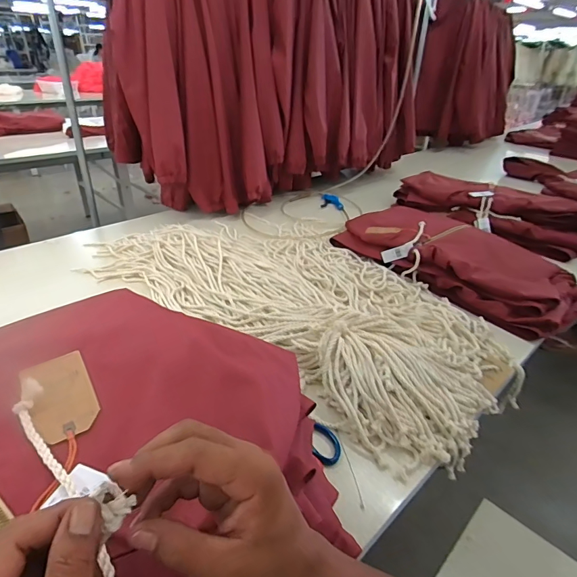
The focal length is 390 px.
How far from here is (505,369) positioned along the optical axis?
79.4 centimetres

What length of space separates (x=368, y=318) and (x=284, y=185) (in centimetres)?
95.8

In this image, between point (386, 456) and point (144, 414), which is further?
point (386, 456)

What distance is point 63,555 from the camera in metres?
0.185

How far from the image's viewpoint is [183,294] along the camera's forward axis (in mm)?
938

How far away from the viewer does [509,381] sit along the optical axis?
0.798 meters

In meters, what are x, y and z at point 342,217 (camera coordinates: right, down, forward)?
(0.195, -0.258, 1.460)

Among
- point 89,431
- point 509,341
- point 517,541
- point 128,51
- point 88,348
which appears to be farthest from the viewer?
point 128,51

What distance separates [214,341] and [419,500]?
1204mm

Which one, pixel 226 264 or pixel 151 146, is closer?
pixel 226 264

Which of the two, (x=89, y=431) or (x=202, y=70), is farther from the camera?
(x=202, y=70)

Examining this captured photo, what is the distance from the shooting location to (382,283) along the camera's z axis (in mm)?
1012

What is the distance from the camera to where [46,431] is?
1.103ft

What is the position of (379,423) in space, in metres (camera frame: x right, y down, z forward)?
(0.141, 0.213, 0.621)

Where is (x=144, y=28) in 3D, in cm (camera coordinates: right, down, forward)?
(-40.2, -72.3, 109.8)

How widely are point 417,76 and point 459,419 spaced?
2.298m

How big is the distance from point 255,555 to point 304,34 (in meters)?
1.561

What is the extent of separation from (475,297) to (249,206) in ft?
2.869

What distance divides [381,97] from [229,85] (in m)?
0.728

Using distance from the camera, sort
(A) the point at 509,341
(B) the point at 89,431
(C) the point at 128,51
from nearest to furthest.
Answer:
(B) the point at 89,431 → (A) the point at 509,341 → (C) the point at 128,51

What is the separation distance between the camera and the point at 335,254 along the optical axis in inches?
45.51

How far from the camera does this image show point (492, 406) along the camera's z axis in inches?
27.70

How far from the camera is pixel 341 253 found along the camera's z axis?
1.168 m
